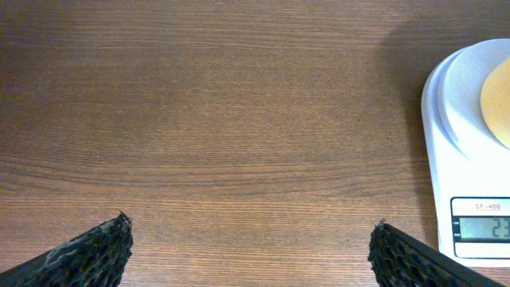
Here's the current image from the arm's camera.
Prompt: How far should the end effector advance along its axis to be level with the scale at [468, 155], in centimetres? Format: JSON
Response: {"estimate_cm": 14.2}

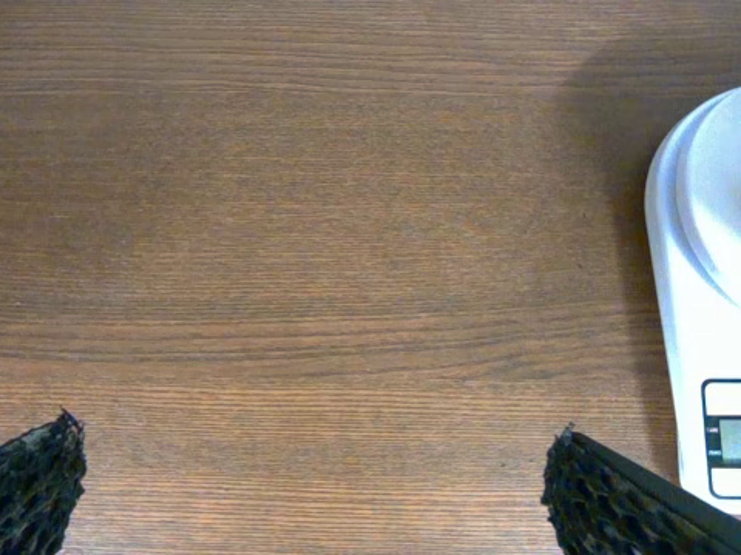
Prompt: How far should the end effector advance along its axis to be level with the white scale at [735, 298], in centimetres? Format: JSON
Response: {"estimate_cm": 14.2}

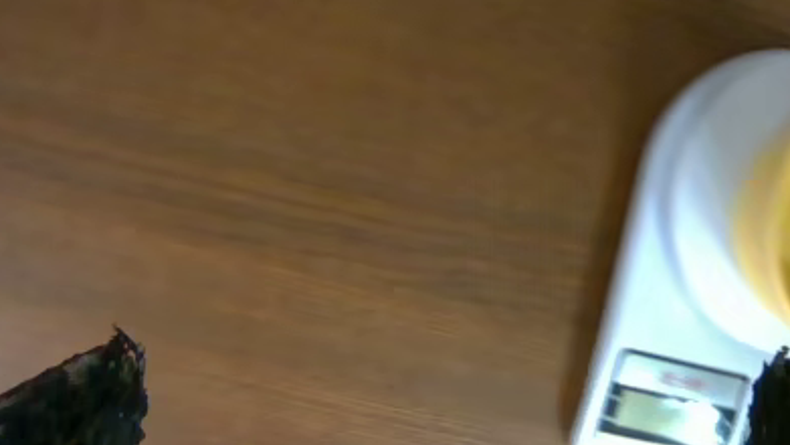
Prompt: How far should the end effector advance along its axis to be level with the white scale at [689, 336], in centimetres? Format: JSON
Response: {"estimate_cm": 17.0}

